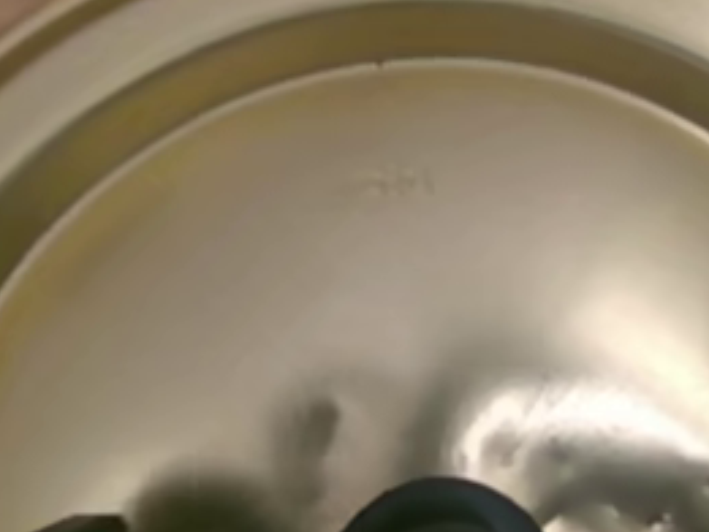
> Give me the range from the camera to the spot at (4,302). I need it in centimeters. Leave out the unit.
13.9
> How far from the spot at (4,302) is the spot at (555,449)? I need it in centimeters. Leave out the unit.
7.0
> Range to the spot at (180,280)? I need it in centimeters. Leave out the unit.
13.8
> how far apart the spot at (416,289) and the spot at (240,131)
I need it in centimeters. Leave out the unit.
3.0
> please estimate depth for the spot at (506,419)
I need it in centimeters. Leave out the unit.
12.7
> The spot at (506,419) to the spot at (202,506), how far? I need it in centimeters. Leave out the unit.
3.8
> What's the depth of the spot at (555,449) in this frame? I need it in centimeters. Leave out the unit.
12.6
